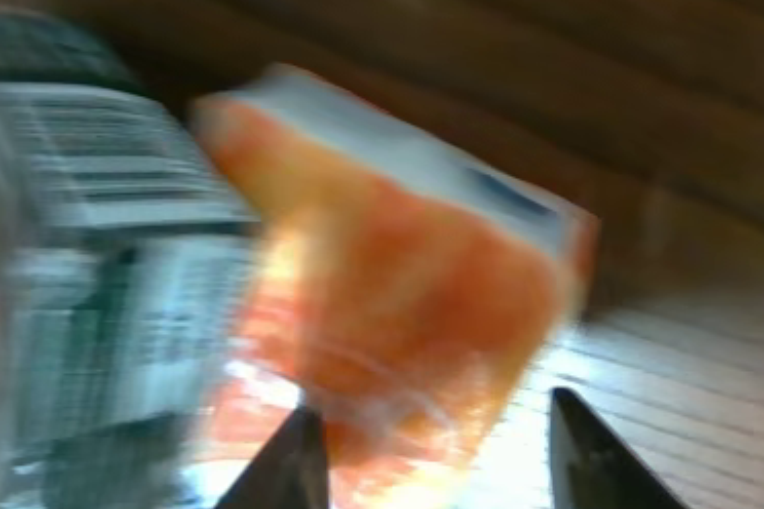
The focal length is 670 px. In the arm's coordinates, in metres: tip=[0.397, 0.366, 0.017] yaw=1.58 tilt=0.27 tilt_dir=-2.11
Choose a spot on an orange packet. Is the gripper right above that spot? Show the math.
Orange packet: at (393, 290)
Where the gripper would land: (417, 457)
Gap right in the image ≈ -0.003 m
Gap up in the image ≈ 0.027 m
Image right, in the arm's axes = (cos(yaw), sin(yaw)) = (cos(1.58), sin(1.58)) = (-0.009, 1.000)
Image up, in the arm's axes = (-sin(yaw), cos(yaw)) = (-1.000, -0.009)
Move = gap right · image right + gap up · image up = -0.003 · (-0.009, 1.000) + 0.027 · (-1.000, -0.009) = (-0.027, -0.003) m
Goal = tip + move = (0.397, 0.366) + (-0.027, -0.003) = (0.370, 0.363) m
Distance to move = √((-0.027)² + (-0.003)²) = 0.027 m
Lined up (within 0.02 m)? 0.027 ≥ 0.02, so no
